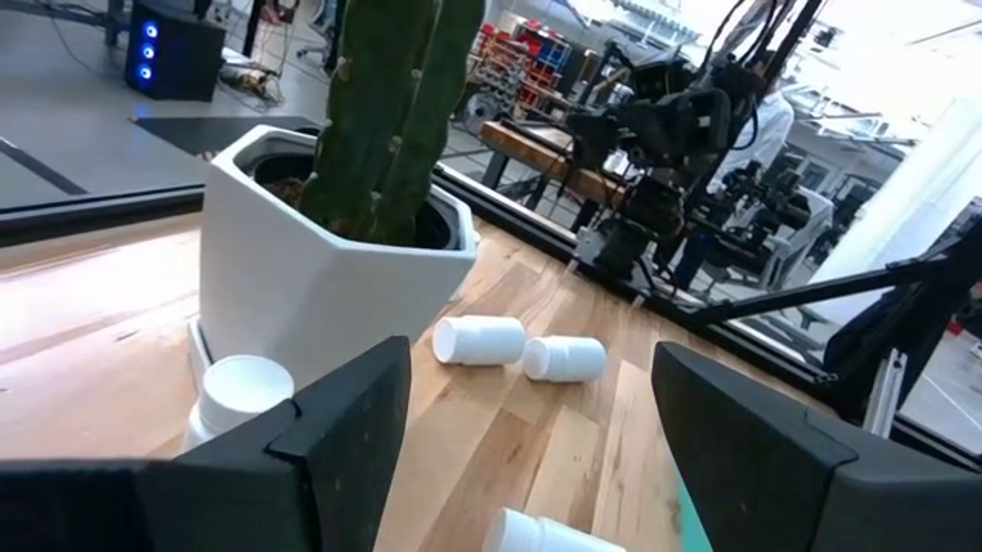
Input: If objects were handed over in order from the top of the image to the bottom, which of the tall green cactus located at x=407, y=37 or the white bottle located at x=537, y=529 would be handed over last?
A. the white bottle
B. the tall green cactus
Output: A
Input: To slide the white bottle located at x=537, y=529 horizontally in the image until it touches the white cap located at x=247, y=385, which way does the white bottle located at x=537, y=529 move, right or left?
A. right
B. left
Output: B
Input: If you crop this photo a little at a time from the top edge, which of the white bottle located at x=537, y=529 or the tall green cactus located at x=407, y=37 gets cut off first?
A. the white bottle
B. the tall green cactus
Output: B
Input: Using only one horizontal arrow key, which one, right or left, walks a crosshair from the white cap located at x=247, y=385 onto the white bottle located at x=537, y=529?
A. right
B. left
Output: A
